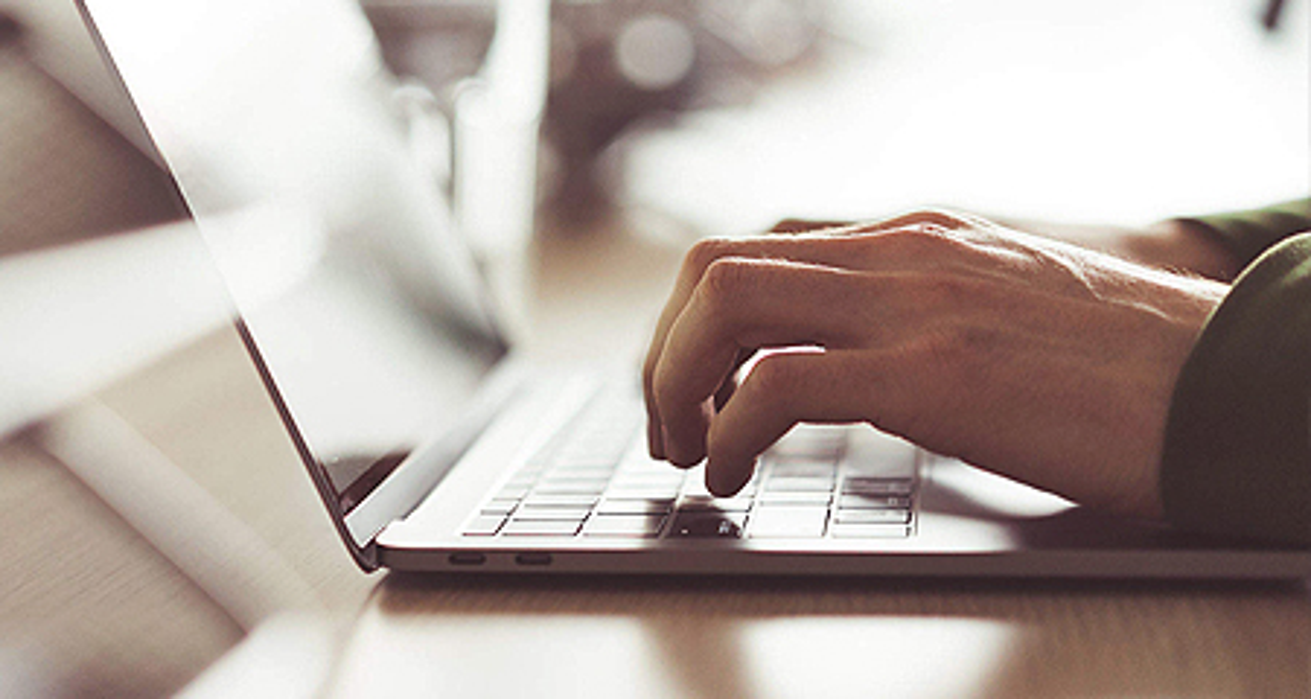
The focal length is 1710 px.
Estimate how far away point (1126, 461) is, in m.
0.387
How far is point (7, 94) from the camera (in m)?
0.490
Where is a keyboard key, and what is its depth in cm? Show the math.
Position in the image: (624, 525)
Endpoints: (584, 528), (662, 522)
Apparent span = sqrt((662 - 584)**2 + (528 - 522)**2) = 78 px
Actual span ~ 1.9 cm
Depth = focal length * actual span / apparent span = 1710 * 1.9 / 78 = 41.7 cm
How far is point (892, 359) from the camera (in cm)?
39.7
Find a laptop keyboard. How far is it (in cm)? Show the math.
Position in the image: (680, 502)
Endpoints: (499, 490), (913, 490)
Apparent span = 913 - 499 = 414 px
Actual span ~ 10.3 cm
Depth = focal length * actual span / apparent span = 1710 * 10.3 / 414 = 42.5 cm
